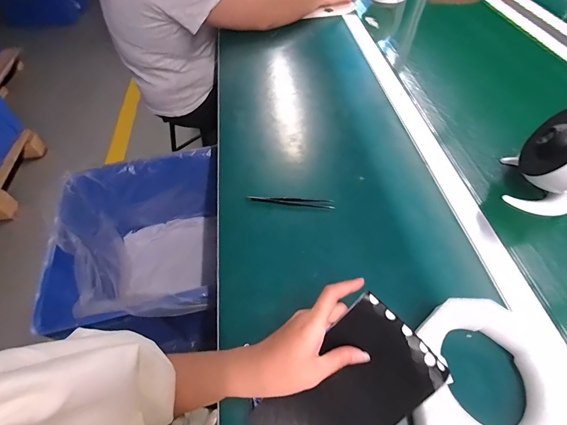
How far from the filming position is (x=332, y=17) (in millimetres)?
851

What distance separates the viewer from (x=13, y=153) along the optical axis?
1445 mm

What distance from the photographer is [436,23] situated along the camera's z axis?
4.493 ft

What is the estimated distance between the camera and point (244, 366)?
0.882 ft

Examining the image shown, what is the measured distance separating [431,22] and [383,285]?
150.9cm

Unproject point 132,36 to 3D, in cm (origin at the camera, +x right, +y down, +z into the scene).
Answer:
(-39.8, -46.5, 78.1)

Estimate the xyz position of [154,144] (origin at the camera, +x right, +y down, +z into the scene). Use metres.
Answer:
(-0.831, -0.442, 1.910)

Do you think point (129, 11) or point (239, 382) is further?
point (129, 11)

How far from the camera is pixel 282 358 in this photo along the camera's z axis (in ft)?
0.841

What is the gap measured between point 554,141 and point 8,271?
77.14 inches

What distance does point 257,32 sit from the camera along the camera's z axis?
0.788 metres

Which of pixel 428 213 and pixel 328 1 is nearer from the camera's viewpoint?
pixel 428 213

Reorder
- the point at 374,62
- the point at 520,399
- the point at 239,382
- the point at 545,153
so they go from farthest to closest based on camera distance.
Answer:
the point at 374,62, the point at 545,153, the point at 520,399, the point at 239,382

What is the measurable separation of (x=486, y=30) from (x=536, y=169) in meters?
1.192

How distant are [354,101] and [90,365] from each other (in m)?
0.606

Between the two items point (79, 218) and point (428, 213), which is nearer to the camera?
point (428, 213)

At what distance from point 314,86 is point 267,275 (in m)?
0.455

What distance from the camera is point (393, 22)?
0.932 m

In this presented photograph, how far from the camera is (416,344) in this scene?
0.885 feet

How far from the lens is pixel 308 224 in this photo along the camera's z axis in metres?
0.434

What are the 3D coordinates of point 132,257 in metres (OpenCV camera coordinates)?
(-0.467, 0.138, 0.915)

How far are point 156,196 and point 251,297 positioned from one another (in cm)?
63.9

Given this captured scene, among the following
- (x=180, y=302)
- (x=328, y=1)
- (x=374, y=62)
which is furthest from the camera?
(x=328, y=1)
